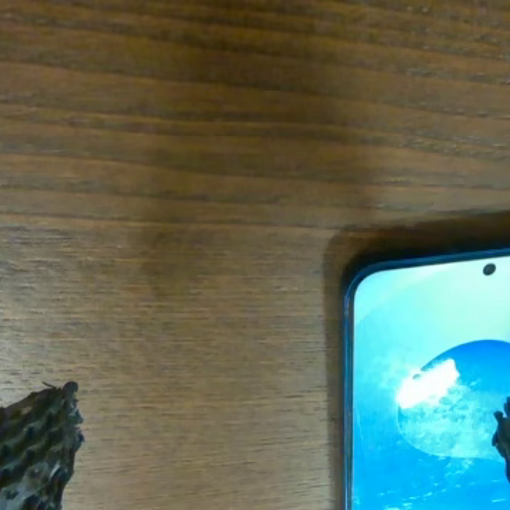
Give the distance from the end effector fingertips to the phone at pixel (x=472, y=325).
Looks like 5.8 centimetres.
